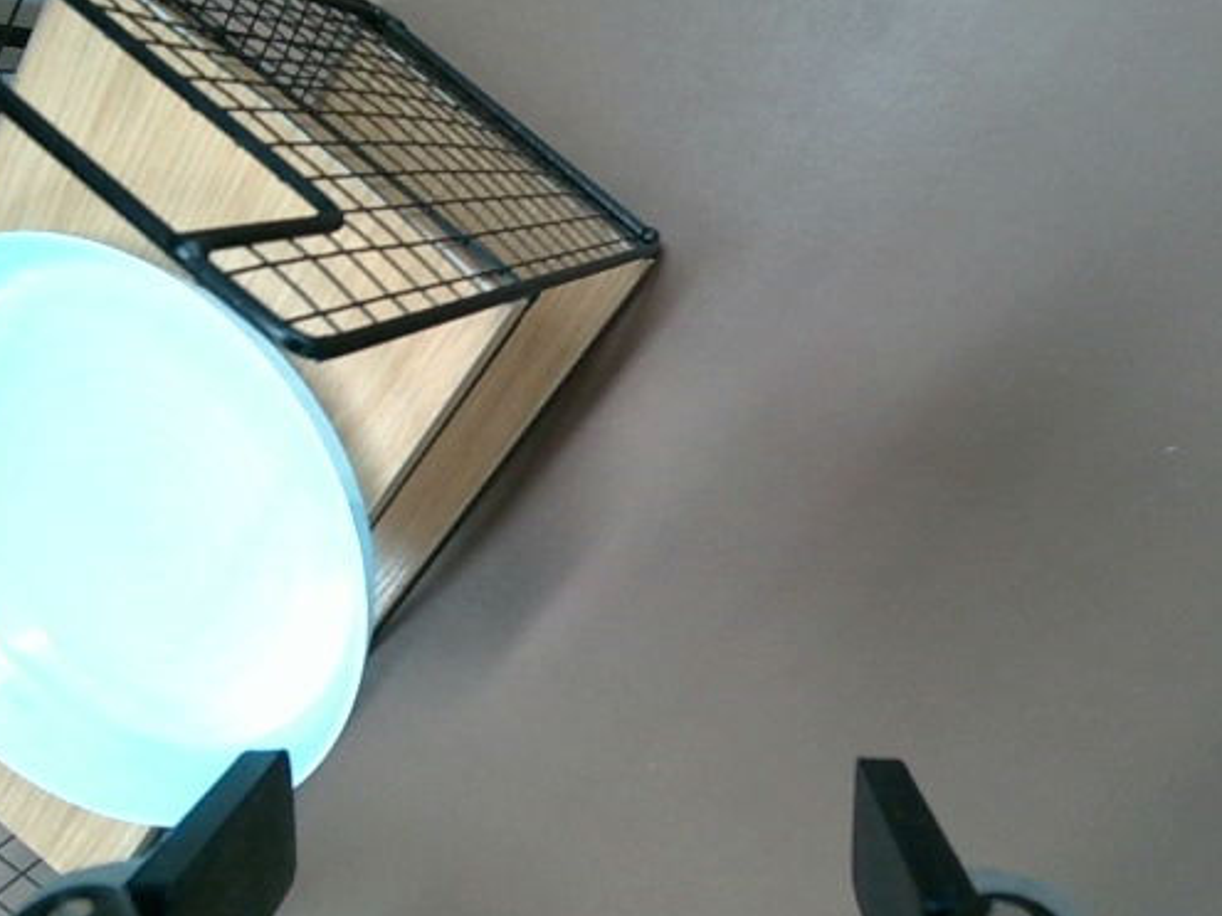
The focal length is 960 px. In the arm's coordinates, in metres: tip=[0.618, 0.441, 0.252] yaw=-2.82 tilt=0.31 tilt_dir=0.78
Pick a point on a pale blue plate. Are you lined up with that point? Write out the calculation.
Pale blue plate: at (99, 529)
Where the gripper would land: (783, 424)
Error right in the image ≈ -0.192 m
Error up in the image ≈ -0.004 m
Image right, in the arm's axes = (cos(yaw), sin(yaw)) = (cos(-2.82), sin(-2.82)) = (-0.949, -0.316)
Image up, in the arm's axes = (-sin(yaw), cos(yaw)) = (0.316, -0.949)
Move = error right × image right + error up × image up = -0.192 × (-0.949, -0.316) + (-0.004) × (0.316, -0.949) = (0.181, 0.064) m
Goal = tip + move = (0.618, 0.441) + (0.181, 0.064) = (0.799, 0.505) m
Distance to move = √(0.181² + 0.064²) = 0.192 m
Lined up (within 0.02 m)? 0.192 ≥ 0.02, so no
